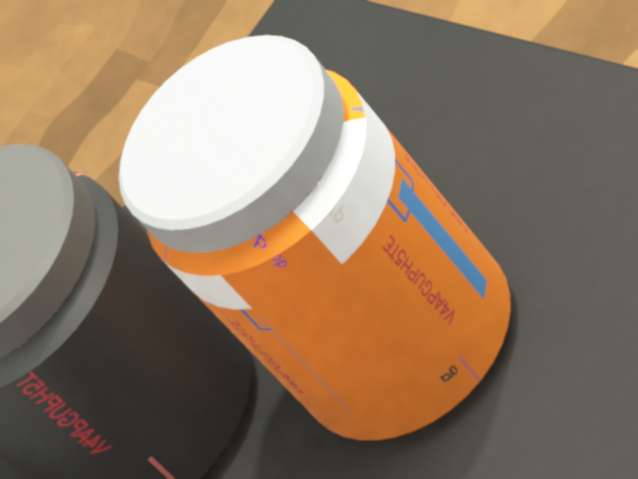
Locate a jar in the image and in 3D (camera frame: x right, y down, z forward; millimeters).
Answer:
(315, 238), at (-1, 0, 696)

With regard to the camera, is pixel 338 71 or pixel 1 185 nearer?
pixel 1 185

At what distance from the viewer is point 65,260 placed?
2.415ft

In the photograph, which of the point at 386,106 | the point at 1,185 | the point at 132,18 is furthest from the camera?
the point at 132,18

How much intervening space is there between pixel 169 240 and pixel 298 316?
0.042 meters

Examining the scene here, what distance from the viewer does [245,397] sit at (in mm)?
796

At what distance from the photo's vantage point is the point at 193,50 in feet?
8.219

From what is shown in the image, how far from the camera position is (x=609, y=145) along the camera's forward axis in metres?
0.788

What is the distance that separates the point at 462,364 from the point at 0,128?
6.210 feet

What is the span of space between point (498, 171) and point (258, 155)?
136mm

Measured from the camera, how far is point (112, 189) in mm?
2445

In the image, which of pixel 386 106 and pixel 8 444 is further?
pixel 386 106

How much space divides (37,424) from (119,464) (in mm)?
31

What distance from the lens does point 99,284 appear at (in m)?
0.744

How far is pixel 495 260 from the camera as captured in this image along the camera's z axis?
30.88 inches

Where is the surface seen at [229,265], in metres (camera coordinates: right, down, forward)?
(-0.024, 0.007, 0.700)

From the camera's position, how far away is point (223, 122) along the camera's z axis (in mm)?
707

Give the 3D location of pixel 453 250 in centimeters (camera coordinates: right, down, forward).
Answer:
(3.8, 0.3, 73.6)
